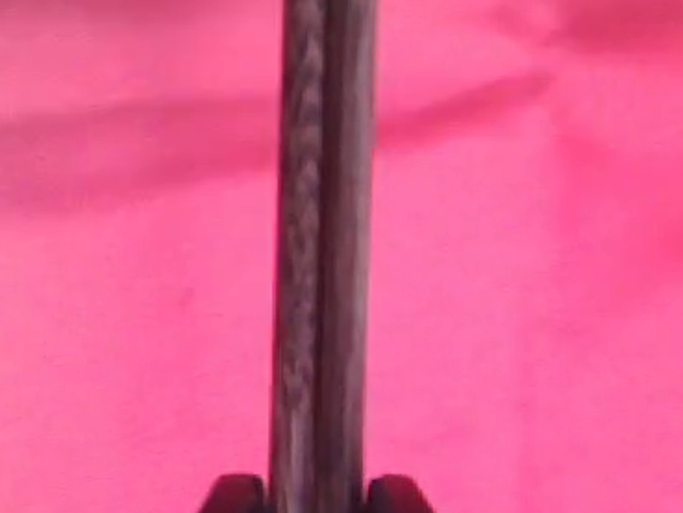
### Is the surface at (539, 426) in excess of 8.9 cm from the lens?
yes

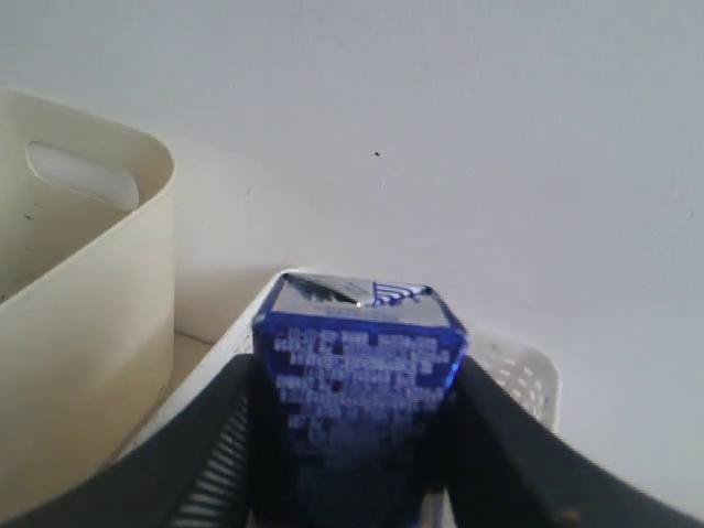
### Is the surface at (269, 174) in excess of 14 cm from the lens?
yes

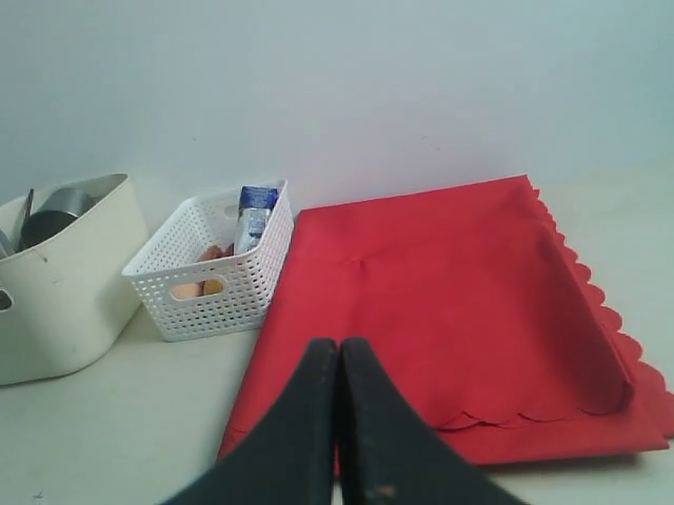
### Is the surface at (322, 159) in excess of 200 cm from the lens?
no

